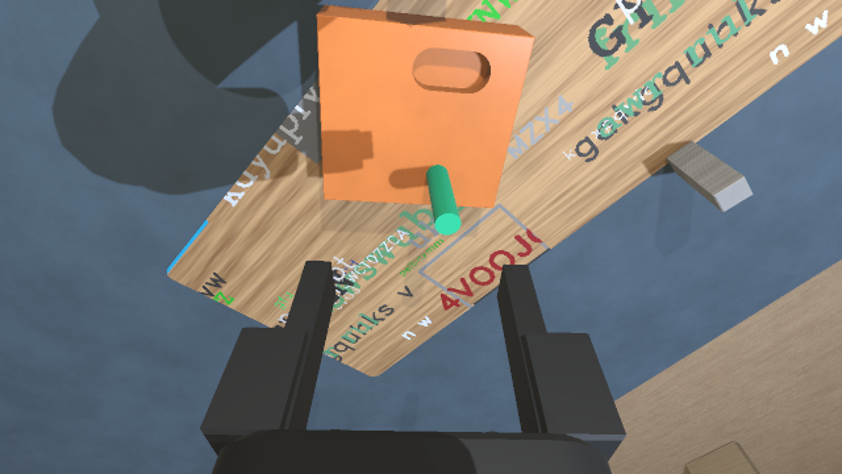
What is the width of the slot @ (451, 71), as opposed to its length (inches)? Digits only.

1

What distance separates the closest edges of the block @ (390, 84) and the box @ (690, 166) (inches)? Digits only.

6

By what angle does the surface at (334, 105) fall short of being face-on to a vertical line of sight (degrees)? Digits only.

0

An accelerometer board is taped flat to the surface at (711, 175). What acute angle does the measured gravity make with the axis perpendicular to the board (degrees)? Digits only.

90

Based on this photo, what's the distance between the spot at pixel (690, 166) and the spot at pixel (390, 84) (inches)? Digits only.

9

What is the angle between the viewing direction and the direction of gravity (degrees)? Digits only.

37

